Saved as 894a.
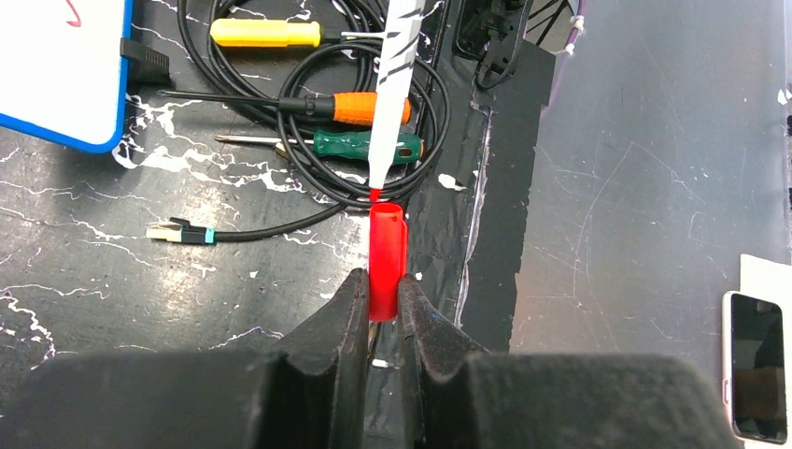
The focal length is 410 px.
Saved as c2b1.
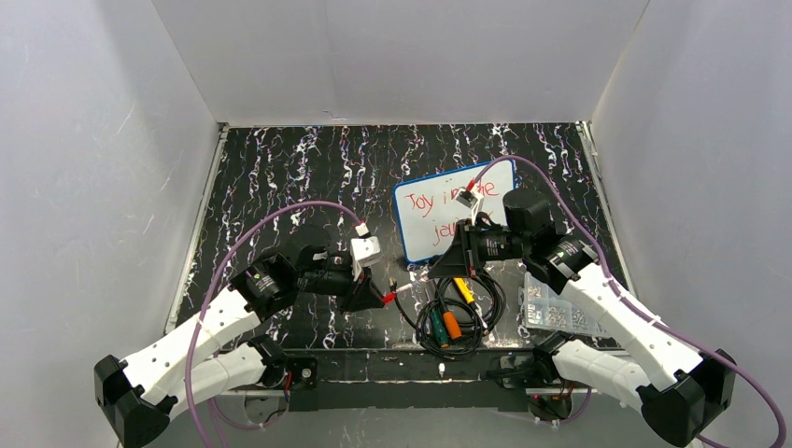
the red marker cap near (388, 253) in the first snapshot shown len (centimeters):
4
